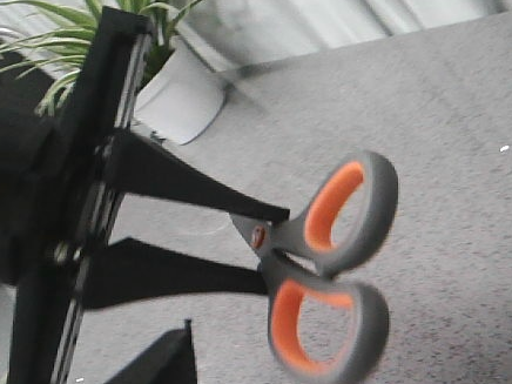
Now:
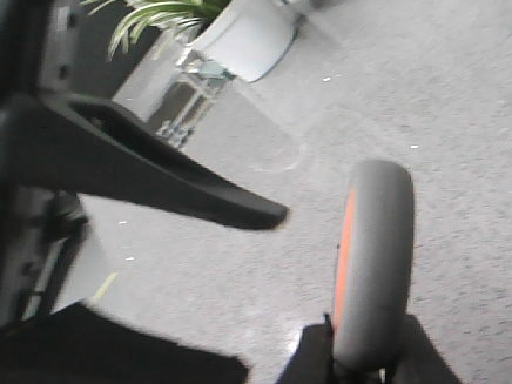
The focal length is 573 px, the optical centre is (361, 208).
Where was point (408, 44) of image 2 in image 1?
[338, 107]
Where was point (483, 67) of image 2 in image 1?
[411, 126]
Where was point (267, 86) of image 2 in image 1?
[199, 147]
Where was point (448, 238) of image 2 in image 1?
[394, 278]
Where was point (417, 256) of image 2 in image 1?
hidden
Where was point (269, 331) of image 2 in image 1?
out of view
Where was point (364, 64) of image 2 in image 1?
[297, 126]
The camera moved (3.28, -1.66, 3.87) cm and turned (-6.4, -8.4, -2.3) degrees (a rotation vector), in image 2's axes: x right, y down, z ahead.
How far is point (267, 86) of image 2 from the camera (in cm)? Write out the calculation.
Match in image 1: (199, 147)
Lens distortion: small
With the camera's turn undone = (199, 147) rotated by (6.4, 8.4, 2.3) degrees = (288, 79)
Parallax in x = 288 - 267 = 21 px
Pixels from centre = 288 - 361 = -73 px
Depth = (focal length * move right - pixels from centre * move ahead) / parallax = (573 * 3.28 - (-73) * 3.87) / 21 = (1879.44 - (-282.51)) / 21 = 2161.95 / 21 = 102.9 cm
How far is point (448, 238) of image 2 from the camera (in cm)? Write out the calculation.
Match in image 1: (394, 278)
Lens distortion: small
With the camera's turn undone = (394, 278) rotated by (6.4, 8.4, 2.3) degrees = (478, 217)
Parallax in x = 478 - 448 = 30 px
Pixels from centre = 478 - 361 = 117 px
Depth = (focal length * move right - pixels from centre * move ahead) / parallax = (573 * 3.28 - 117 * 3.87) / 30 = (1879.44 - 452.79) / 30 = 1426.65 / 30 = 47.6 cm
